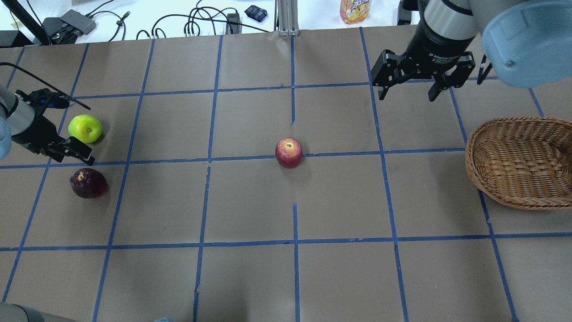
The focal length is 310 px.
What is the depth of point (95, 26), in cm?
125.3
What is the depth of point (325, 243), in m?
0.777
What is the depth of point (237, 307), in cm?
73.1
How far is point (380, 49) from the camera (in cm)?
102.7
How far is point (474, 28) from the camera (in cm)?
38.0
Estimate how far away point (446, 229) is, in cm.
77.7
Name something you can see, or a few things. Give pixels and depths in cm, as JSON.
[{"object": "black monitor stand", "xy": [8, 39], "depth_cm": 117.6}, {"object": "dark blue small pouch", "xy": [257, 14], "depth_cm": 120.3}, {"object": "aluminium frame post", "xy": [286, 21], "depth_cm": 100.8}, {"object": "yellow juice bottle", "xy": [351, 12], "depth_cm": 113.6}]
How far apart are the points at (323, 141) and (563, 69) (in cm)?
64.2
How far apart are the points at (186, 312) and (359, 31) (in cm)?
98.5
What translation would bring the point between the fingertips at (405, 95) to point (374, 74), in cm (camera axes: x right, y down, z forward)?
-7.4, -1.9, -6.7
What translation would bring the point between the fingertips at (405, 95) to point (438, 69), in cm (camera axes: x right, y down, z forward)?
0.1, -1.1, -12.4
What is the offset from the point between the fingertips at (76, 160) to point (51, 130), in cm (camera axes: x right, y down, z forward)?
2.3, -6.3, -11.4
